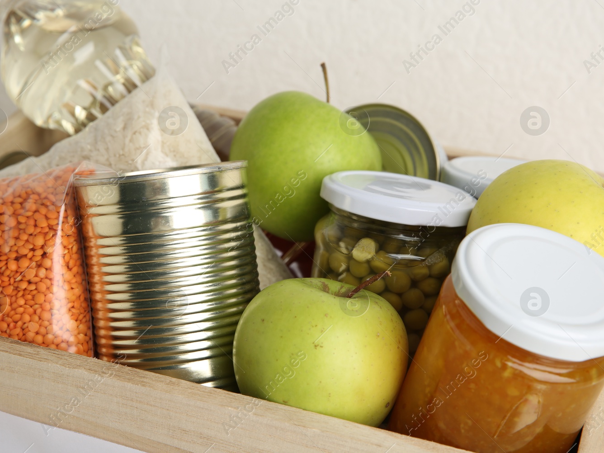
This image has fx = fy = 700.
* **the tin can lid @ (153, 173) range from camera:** 306 mm
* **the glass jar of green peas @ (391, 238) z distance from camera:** 336 mm
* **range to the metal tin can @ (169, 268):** 317 mm
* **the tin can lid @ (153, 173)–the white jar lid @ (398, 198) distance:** 112 mm
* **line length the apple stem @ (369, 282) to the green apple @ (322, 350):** 42 mm
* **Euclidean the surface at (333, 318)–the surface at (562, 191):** 116 mm
